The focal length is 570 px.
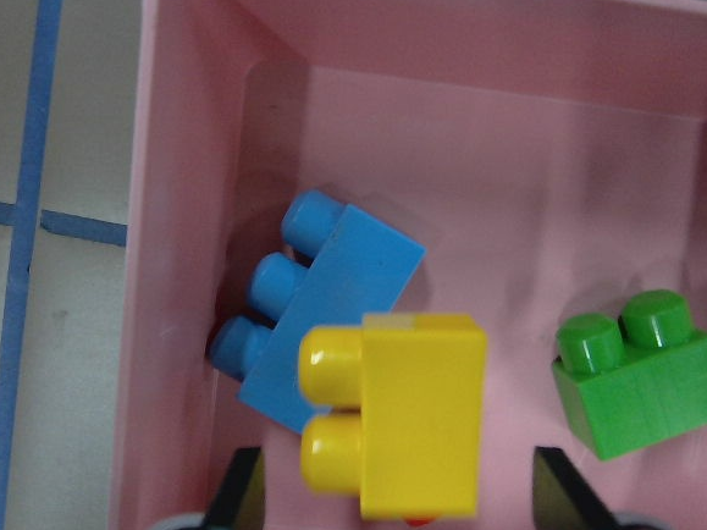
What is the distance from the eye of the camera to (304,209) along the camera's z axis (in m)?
0.24

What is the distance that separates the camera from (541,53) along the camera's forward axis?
20.5 centimetres

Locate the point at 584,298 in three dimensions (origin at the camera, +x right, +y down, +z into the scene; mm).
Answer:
(111, 16, 270)

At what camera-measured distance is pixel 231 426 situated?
27.5 centimetres

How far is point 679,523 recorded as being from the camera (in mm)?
285

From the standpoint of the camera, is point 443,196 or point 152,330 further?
point 443,196

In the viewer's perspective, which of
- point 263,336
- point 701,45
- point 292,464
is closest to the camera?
point 701,45

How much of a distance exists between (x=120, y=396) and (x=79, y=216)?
0.419 feet

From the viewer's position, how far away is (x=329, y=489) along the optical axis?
0.18 meters

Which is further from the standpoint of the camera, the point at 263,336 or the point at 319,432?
the point at 263,336

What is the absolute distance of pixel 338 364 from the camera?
0.18 meters

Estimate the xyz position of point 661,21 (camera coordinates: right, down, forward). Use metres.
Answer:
(0.091, -0.072, 0.165)

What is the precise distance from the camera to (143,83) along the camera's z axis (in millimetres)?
156

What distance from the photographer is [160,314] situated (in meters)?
0.18

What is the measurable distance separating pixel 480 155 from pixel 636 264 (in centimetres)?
9.2

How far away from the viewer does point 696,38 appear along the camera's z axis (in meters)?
0.17

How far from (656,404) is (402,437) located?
13.7cm

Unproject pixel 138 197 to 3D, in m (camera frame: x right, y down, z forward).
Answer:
(-0.060, -0.019, 0.160)

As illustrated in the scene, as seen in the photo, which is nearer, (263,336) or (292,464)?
(263,336)

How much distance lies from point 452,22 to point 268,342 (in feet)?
0.47

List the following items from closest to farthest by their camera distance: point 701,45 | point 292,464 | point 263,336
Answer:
point 701,45 → point 263,336 → point 292,464

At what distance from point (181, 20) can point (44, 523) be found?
25.3 cm

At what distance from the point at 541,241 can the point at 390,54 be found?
0.365 feet
